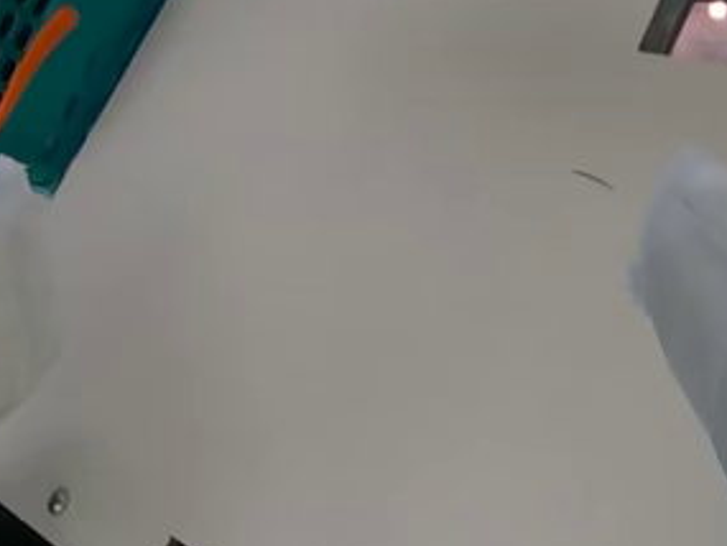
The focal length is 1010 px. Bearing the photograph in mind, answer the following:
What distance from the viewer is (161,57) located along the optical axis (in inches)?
26.77

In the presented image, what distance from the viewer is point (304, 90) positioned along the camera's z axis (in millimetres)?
591

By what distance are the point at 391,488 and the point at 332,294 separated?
0.110 m

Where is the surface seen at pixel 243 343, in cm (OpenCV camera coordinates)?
(-6.4, 3.7, 54.4)

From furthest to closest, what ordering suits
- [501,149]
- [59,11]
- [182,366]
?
[59,11] > [182,366] > [501,149]

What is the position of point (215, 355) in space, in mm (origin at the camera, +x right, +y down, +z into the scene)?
(-79, 44, 550)

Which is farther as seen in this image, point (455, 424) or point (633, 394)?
point (455, 424)

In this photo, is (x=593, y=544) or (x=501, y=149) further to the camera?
(x=501, y=149)

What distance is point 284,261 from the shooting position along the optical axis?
549 millimetres

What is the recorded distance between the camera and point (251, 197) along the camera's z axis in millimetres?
582

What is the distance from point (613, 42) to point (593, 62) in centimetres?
1.4

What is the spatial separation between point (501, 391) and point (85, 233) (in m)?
0.325

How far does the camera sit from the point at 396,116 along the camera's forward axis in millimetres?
544

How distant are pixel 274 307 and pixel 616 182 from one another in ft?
0.635

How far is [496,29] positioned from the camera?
0.530 metres

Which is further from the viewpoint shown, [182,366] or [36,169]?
[36,169]

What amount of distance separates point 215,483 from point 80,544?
0.307 ft

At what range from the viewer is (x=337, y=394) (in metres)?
0.497

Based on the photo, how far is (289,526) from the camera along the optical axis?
48.4 centimetres

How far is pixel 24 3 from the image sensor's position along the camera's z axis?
883 millimetres

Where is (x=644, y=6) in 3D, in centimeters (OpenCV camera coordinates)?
(13.9, -13.2, 48.4)

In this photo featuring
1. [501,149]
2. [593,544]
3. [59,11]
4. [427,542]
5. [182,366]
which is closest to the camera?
[593,544]

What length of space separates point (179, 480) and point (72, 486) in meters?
0.079
